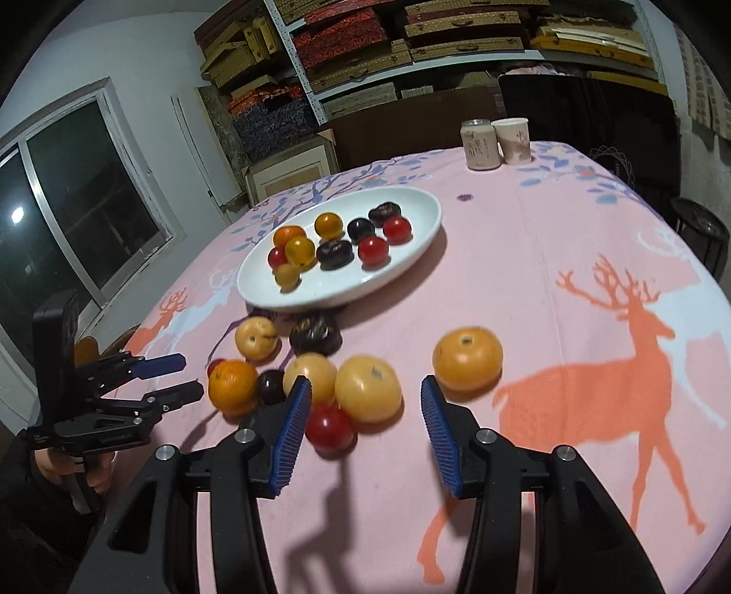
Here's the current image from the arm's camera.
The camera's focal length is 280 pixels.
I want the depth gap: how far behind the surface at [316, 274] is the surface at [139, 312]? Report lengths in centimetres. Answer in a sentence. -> Compared with the surface at [316, 274], the surface at [139, 312] is farther from the lens by 72.3 cm.
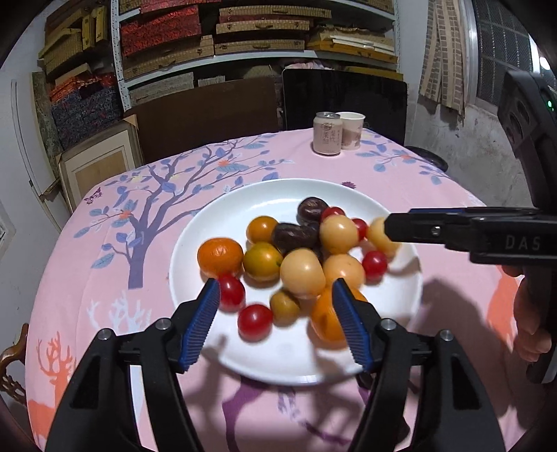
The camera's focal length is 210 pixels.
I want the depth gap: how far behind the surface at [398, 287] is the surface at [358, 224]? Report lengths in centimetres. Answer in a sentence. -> Compared with the surface at [398, 287], the surface at [358, 224] is farther from the lens by 4.8 cm.
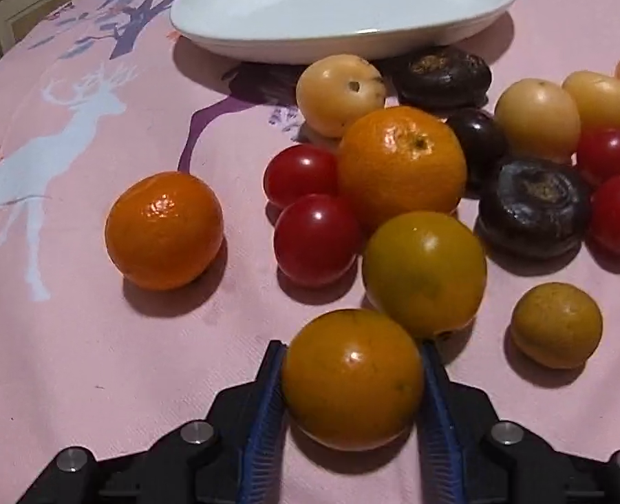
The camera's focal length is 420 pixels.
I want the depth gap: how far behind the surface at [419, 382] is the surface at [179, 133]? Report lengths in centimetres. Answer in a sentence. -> Compared with the surface at [419, 382], the surface at [179, 133] is farther from the lens by 12.0 cm.
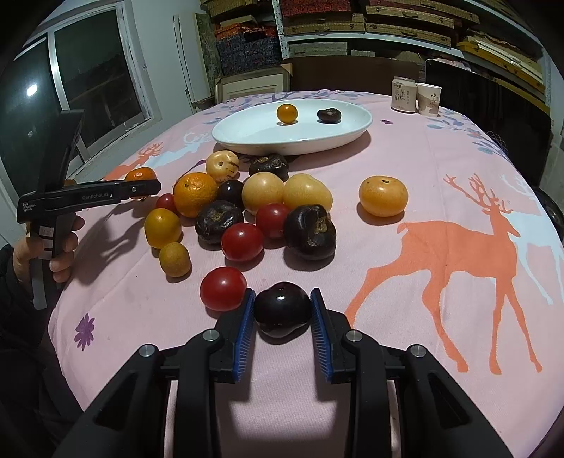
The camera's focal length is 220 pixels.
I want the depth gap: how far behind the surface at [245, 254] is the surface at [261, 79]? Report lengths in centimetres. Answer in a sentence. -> Compared with the surface at [245, 254], the surface at [261, 79] is farther from the lens by 106.6 cm.
